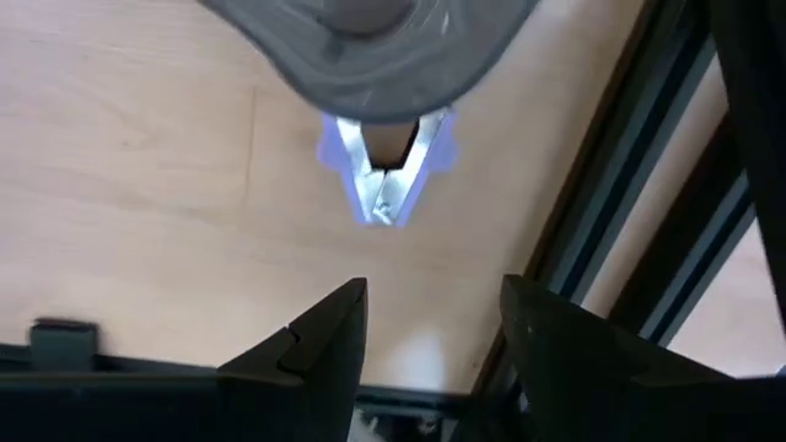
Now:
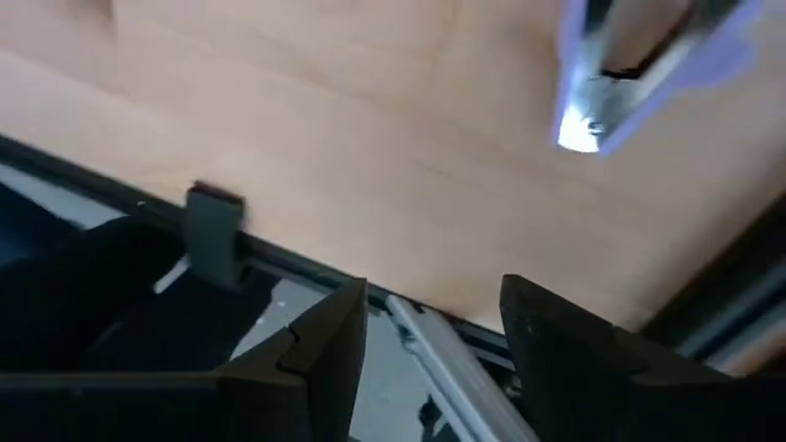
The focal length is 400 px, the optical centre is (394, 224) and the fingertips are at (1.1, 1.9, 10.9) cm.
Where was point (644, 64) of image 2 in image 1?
[400, 158]
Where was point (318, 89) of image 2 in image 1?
[145, 211]
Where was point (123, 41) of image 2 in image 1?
out of view
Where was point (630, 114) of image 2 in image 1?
[406, 194]
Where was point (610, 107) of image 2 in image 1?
[390, 191]
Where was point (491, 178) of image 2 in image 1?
[323, 259]
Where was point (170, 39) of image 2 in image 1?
out of view
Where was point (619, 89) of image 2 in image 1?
[391, 177]
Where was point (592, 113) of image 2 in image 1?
[379, 197]
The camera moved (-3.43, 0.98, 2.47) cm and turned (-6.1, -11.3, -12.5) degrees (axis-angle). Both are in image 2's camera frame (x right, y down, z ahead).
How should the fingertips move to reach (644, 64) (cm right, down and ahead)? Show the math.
In image 1: (400, 158)
Lens distortion: small
With the camera's turn undone = (400, 158) rotated by (6.1, 11.3, 12.5) degrees = (501, 123)
Disparity in x = 501 - 644 = -143 px
Pixels from centre = 501 - 394 = 107 px
Depth = (focal length * move right - pixels from centre * move ahead) / disparity = (400 * (-3.43) - 107 * 2.47) / (-143) = (-1372 - 264.29) / (-143) = -1636.29 / (-143) = 11.4 cm
Right of the camera = (x - centre x) * depth / focal length = (644 - 394) * 11.4 / 400 = 7.1 cm
Down from the camera = (y - centre y) * depth / focal length = (64 - 224) * 11.4 / 400 = -4.6 cm
Offset = (right, down, depth) - fingertips = (7.1, -4.6, 11.4) - (1.1, 1.9, 10.9) = (6.0, -6.5, 0.5) cm
Between the fingers? no
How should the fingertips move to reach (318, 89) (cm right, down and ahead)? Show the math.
In image 1: (145, 211)
Lens distortion: small
With the camera's turn undone = (145, 211) rotated by (6.1, 11.3, 12.5) degrees = (253, 130)
Disparity in x = 253 - 318 = -65 px
Pixels from centre = 253 - 394 = -141 px
Depth = (focal length * move right - pixels from centre * move ahead) / disparity = (400 * (-3.43) - (-141) * 2.47) / (-65) = (-1372 - (-348.27)) / (-65) = -1023.73 / (-65) = 15.7 cm
Right of the camera = (x - centre x) * depth / focal length = (318 - 394) * 15.7 / 400 = -3.0 cm
Down from the camera = (y - centre y) * depth / focal length = (89 - 224) * 15.7 / 400 = -5.3 cm
Offset = (right, down, depth) - fingertips = (-3.0, -5.3, 15.7) - (1.1, 1.9, 10.9) = (-4.1, -7.2, 4.8) cm
Between the fingers? no
